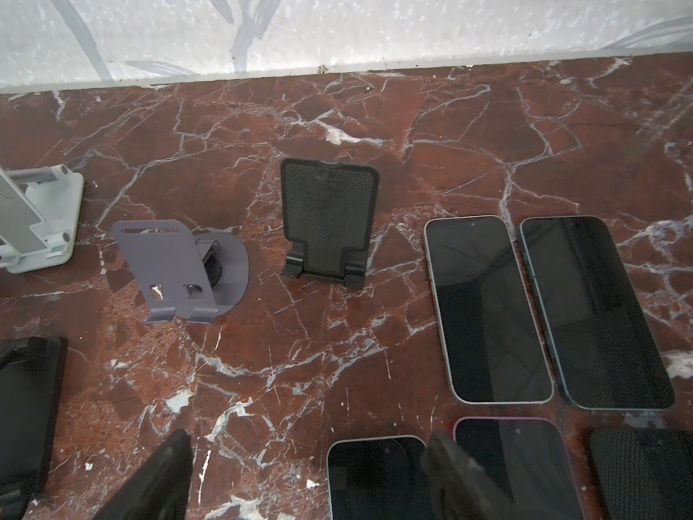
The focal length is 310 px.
Find the distance between the black stand seen at (329, 217) and the camera. (in cm) A rough figure will do. Format: JSON Answer: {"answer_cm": 23}
Along the viewing direction, how far away is the purple stand seen at (169, 270) (cm)? A rough figure will do. Format: JSON Answer: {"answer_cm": 22}
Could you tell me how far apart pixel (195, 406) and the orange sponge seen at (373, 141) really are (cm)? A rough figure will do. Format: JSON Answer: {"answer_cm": null}
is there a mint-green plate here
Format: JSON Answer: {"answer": false}
